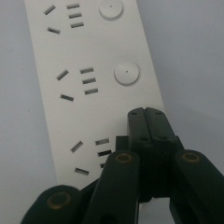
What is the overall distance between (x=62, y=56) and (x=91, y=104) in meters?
0.033

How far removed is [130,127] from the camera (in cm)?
8.2

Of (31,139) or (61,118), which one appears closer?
(61,118)

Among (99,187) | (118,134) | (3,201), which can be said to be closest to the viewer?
(99,187)

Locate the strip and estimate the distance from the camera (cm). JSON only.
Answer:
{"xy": [89, 80], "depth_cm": 11.7}

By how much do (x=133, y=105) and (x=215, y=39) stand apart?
9.4cm

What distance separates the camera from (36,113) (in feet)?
0.486

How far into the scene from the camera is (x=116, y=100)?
115 millimetres

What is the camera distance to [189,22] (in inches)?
6.09

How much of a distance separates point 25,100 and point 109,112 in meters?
0.071

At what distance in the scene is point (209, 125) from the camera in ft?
0.475

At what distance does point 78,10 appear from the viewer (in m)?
0.123

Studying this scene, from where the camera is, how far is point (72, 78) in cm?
11.7

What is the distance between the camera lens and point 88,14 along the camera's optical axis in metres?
0.122

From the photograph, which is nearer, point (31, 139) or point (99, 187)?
point (99, 187)

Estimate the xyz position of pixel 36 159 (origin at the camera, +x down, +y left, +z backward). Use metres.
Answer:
(0.034, 0.052, -0.144)

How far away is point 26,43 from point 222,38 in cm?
15.0

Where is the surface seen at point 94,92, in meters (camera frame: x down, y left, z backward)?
(-0.011, 0.010, -0.116)
